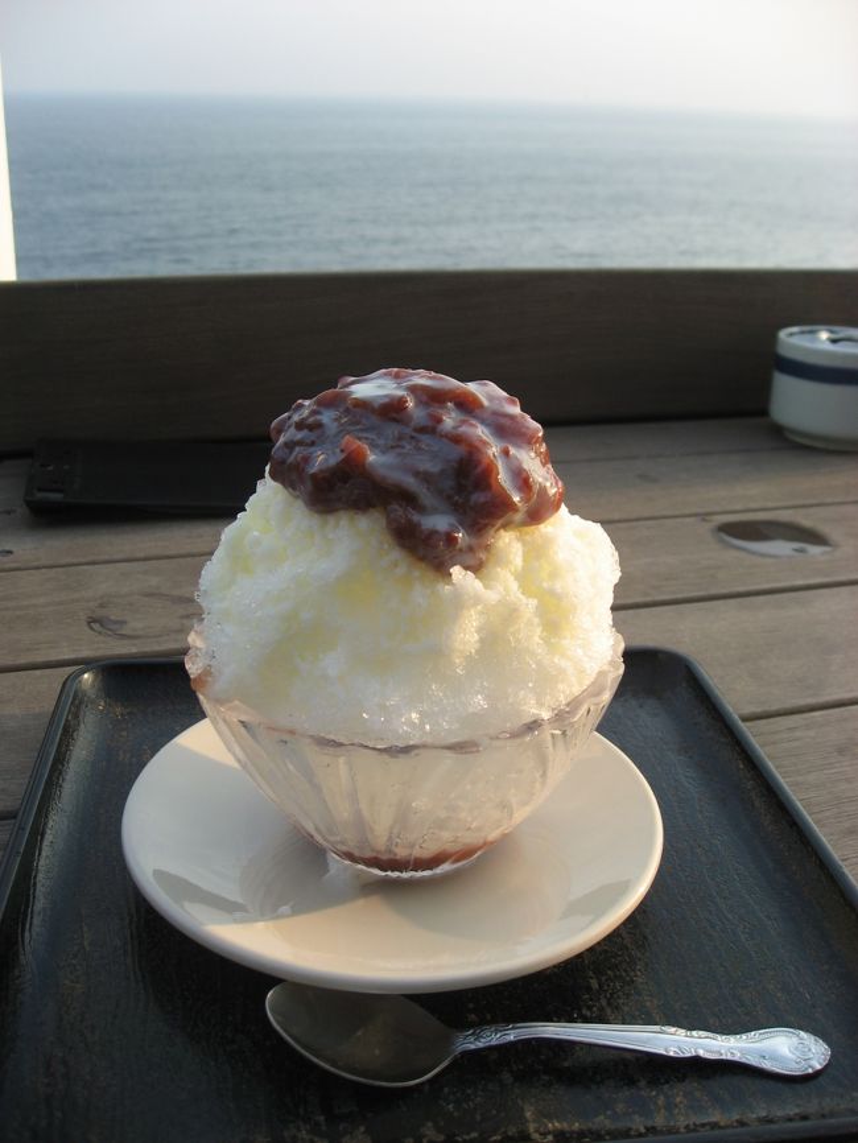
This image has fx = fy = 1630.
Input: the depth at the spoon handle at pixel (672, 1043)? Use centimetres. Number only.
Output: 42.6
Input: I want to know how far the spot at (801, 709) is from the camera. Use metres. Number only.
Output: 0.625
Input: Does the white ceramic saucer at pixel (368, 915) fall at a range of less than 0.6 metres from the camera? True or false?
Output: true
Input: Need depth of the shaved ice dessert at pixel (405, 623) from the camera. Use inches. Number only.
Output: 18.0
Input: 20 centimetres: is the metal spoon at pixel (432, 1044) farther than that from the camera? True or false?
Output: true
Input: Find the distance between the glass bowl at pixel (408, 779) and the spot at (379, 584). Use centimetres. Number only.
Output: 5.6
